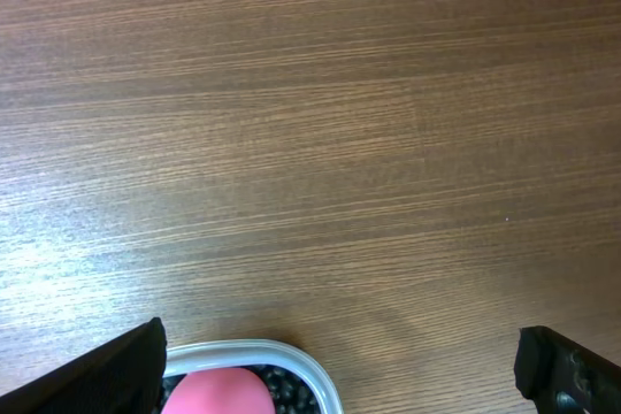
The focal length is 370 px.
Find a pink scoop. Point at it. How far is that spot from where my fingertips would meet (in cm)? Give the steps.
Where the fingertips would meet: pixel (346, 343), depth ≈ 9.5 cm
Pink scoop: pixel (224, 390), depth ≈ 20.2 cm
Forward = object depth − fingertip depth = 20.2 − 9.5 = 10.7 cm
Right of the fingertips ≈ -6.6 cm
Down from the fingertips ≈ 6.6 cm
Distance = √(forward² + right² + down²) = √(10.7² + (-6.6)² + 6.6²) = 14.2 cm
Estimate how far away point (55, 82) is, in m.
0.28
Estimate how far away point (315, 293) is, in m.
0.27
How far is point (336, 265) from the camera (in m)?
0.27
